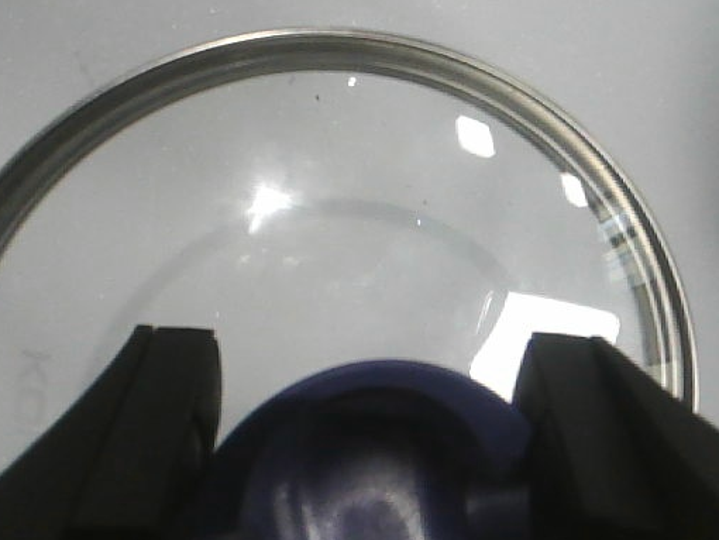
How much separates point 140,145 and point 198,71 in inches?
1.56

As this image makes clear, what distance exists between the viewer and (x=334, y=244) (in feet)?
0.748

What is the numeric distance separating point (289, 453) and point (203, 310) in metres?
0.137

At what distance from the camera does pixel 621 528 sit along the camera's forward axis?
0.081m

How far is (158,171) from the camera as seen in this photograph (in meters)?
0.218

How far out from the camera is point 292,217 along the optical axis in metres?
0.225

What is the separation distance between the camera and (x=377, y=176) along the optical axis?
0.732ft

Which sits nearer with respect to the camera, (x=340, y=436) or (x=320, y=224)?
(x=340, y=436)

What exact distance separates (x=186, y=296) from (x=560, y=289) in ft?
0.406

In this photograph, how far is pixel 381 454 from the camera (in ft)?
0.324

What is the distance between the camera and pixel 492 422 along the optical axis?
102 millimetres

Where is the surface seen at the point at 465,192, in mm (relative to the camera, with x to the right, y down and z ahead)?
(35, -25, 226)

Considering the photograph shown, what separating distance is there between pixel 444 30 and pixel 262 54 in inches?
2.35

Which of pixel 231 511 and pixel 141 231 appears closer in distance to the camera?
pixel 231 511

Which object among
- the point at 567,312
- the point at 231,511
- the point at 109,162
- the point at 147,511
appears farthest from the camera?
the point at 567,312

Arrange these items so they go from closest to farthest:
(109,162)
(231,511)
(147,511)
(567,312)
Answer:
(147,511) → (231,511) → (109,162) → (567,312)

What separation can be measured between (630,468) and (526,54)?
0.159 m

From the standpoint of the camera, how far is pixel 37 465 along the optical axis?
82 millimetres

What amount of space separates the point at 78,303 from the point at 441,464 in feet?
0.538

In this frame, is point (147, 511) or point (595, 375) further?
point (595, 375)

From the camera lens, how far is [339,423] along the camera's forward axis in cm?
10.0

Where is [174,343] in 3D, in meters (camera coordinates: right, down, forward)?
(-0.028, 0.011, 0.106)

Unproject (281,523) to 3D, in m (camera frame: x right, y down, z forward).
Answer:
(-0.010, 0.034, 0.096)
